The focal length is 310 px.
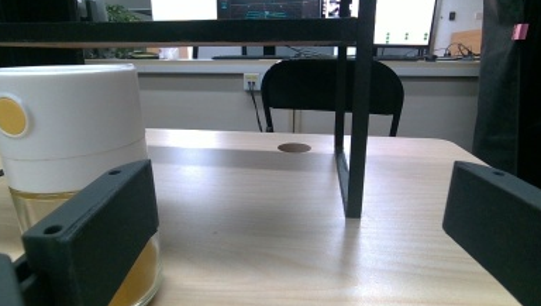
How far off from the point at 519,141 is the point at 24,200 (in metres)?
1.420

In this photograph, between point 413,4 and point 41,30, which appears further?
point 413,4

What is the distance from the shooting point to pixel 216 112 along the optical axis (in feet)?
5.067

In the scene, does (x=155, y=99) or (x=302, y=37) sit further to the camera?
(x=155, y=99)

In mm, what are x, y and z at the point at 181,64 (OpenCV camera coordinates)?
(-439, -436, 1498)

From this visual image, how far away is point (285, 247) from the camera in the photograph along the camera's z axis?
0.699 ft

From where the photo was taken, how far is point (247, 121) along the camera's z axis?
1.540m

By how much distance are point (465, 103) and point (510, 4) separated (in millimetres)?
419

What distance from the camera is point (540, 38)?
104.9 cm

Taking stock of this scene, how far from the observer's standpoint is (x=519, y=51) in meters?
1.072

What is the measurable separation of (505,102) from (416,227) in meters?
1.173

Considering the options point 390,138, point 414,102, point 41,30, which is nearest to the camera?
point 41,30

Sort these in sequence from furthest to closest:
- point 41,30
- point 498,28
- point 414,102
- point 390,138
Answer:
point 414,102, point 498,28, point 390,138, point 41,30

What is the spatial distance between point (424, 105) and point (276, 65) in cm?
86.1

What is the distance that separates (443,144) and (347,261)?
387 mm

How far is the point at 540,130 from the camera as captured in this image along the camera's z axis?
3.565 feet

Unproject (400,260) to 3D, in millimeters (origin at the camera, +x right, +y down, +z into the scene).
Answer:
(85, 70, 199)

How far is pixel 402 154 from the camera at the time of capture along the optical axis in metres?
0.439

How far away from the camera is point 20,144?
125 mm

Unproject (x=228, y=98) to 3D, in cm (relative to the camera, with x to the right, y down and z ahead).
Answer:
(-20.6, -27.3, 152.2)

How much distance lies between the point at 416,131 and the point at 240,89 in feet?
2.840

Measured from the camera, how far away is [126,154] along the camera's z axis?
144 mm

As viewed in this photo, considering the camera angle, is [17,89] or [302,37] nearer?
[17,89]
